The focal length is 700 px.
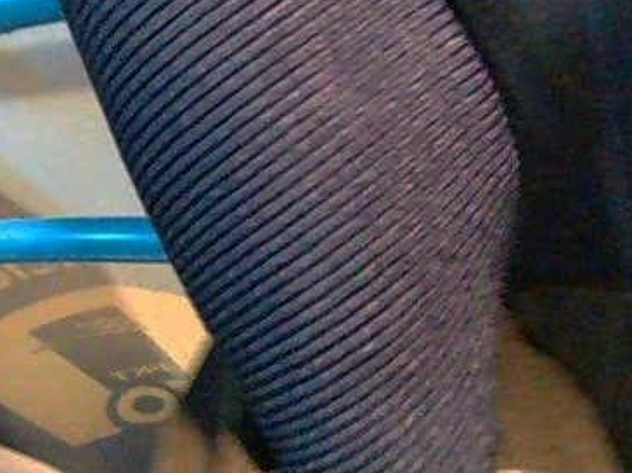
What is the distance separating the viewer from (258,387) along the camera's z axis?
63mm

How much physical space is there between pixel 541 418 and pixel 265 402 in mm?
26

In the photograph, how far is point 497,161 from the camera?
7.6cm

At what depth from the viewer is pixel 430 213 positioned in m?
0.06

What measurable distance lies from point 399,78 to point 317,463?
35mm

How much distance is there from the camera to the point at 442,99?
0.208 feet

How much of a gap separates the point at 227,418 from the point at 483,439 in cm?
2.5

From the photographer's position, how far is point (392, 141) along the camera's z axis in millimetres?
60

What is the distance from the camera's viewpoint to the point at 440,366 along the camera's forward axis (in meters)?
0.06

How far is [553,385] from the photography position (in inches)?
2.81

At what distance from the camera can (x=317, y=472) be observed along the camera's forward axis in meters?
0.06

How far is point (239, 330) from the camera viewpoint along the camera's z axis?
0.205ft

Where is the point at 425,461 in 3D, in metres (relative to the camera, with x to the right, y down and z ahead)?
(0.010, 0.020, 0.065)

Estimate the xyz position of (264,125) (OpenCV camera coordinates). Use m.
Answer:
(-0.004, -0.009, 0.058)

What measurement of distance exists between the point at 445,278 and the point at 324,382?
0.046 ft

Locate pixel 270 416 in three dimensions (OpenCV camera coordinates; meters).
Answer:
(-0.004, 0.016, 0.064)
